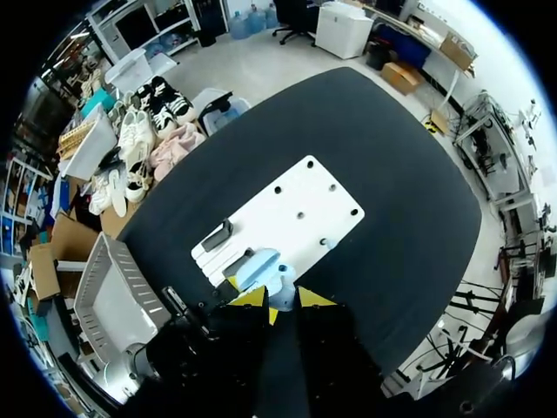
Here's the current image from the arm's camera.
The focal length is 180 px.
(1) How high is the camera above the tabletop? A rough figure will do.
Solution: approx. 325 millimetres
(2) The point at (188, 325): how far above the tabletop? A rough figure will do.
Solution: approx. 170 millimetres
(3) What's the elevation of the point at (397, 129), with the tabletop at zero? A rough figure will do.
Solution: approx. 0 millimetres
